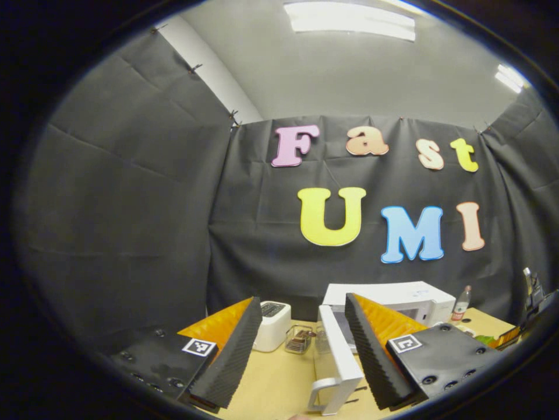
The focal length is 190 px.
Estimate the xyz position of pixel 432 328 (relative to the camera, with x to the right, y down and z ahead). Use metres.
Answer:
(0.081, 0.074, 0.053)

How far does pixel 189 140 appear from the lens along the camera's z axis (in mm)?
897

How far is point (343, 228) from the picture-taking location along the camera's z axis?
86.7 centimetres

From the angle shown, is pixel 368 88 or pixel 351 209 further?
pixel 368 88

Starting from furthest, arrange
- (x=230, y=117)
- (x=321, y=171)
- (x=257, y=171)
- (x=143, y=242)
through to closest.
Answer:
1. (x=230, y=117)
2. (x=257, y=171)
3. (x=321, y=171)
4. (x=143, y=242)

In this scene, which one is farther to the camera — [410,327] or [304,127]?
[304,127]

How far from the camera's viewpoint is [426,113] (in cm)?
156.9

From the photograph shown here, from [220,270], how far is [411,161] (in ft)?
4.316

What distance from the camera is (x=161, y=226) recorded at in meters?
0.724

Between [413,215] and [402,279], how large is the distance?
38.2 centimetres

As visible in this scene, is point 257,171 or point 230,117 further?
point 230,117

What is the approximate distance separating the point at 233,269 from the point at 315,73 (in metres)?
2.485

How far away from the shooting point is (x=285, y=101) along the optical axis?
89.35 inches

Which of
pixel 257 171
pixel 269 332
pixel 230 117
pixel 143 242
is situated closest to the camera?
pixel 269 332

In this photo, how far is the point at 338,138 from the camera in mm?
1041

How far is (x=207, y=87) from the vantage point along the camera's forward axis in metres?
0.958

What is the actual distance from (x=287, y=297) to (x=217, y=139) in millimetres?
1170

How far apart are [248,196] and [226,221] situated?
20.8 cm

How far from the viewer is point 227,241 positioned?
0.996 m

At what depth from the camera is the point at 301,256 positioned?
87.9 cm

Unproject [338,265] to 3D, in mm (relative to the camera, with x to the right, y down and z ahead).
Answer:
(279, 301, 823)

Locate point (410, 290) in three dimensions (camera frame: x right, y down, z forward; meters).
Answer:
(0.462, 0.333, 0.487)

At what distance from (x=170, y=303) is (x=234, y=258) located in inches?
17.69
